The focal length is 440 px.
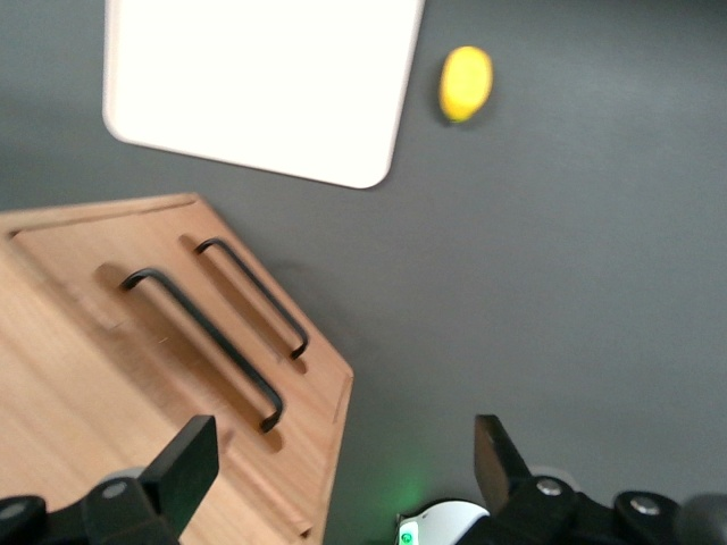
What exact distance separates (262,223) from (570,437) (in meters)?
0.559

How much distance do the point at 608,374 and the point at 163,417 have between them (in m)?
0.594

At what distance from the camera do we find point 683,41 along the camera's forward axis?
0.520 meters

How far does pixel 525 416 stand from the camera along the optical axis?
65.8cm

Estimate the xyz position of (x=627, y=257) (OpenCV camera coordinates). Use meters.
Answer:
(0.350, -0.021, 0.589)

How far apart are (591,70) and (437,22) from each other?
0.650ft

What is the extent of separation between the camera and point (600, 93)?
54.0 cm

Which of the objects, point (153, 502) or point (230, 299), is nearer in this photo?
point (153, 502)

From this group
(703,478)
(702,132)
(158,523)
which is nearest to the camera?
(158,523)

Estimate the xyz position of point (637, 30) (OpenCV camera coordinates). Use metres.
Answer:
(0.323, -0.292, 0.520)

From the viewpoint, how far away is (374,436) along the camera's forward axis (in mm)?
683

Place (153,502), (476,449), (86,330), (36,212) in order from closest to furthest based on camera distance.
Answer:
(153,502), (476,449), (86,330), (36,212)

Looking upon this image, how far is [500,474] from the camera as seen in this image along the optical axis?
108 millimetres

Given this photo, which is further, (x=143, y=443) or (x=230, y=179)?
(x=230, y=179)

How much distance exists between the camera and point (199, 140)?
0.580 metres

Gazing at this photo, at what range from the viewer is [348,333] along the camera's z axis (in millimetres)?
641

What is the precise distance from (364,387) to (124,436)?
397 mm

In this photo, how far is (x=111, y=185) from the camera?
605 mm

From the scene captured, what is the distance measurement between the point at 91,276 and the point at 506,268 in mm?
484

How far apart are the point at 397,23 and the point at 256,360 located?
431 millimetres

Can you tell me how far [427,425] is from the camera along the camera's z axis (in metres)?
0.672

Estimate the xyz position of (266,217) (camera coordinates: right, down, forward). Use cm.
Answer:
(-14.2, -7.7, 60.5)

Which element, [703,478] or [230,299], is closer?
[230,299]
